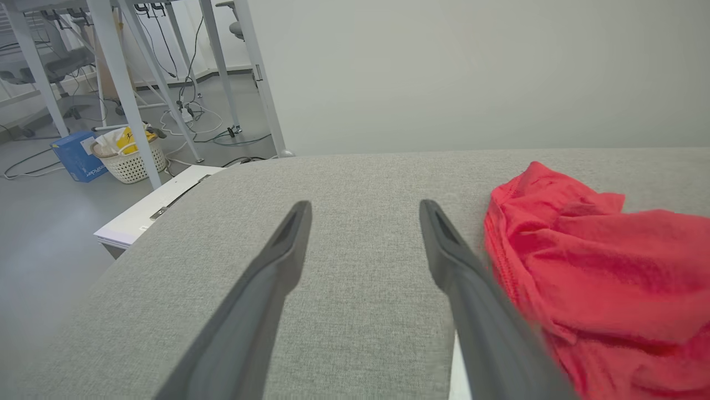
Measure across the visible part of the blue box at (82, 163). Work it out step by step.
Actual size ≈ 22.2 cm
Edge pixels: (70, 134), (90, 180)
Size in pixels = √((90 − 70)² + (180 − 134)²) = 50 px
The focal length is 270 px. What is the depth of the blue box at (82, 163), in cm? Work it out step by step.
Distance from the camera = focal length × actual size / size in pixels = 270 × 22.2 / 50 = 119.9 cm
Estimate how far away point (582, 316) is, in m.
0.15
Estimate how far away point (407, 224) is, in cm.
26.5
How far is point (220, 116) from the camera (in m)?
1.81
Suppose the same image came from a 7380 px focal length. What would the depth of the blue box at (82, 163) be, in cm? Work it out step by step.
Distance from the camera = focal length × actual size / size in pixels = 7380 × 22.2 / 50 = 3276.7 cm
